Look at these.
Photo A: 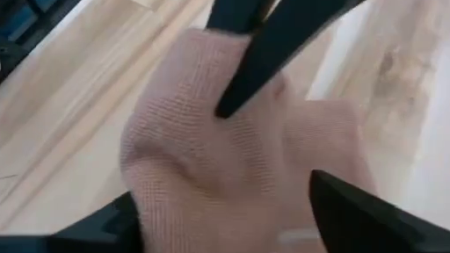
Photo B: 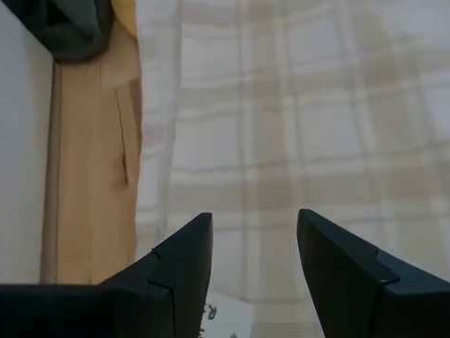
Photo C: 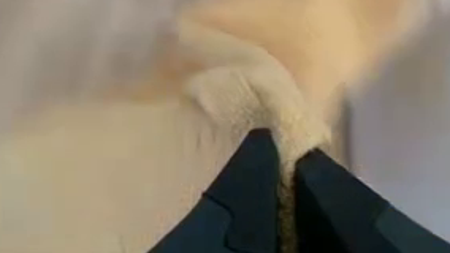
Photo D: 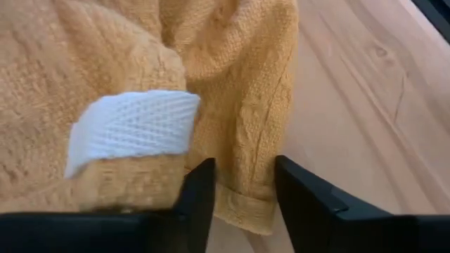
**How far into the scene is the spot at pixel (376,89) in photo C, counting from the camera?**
0.511 meters.

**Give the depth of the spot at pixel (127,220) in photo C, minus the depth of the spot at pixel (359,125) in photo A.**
0.211 meters.

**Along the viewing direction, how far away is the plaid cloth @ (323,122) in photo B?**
0.194 meters.

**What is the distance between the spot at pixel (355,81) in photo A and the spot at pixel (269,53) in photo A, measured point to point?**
0.175 meters.

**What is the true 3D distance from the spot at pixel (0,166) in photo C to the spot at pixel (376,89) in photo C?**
0.348 meters.

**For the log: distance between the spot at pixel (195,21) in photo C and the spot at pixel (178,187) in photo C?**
0.167 meters.

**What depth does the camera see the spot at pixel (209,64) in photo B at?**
0.236 meters.

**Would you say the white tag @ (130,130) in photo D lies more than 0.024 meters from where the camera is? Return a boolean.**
True

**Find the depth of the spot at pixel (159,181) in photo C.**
0.431 meters.

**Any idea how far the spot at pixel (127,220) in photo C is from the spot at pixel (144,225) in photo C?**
0.014 meters.

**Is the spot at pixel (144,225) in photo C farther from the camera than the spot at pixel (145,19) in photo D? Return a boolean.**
True

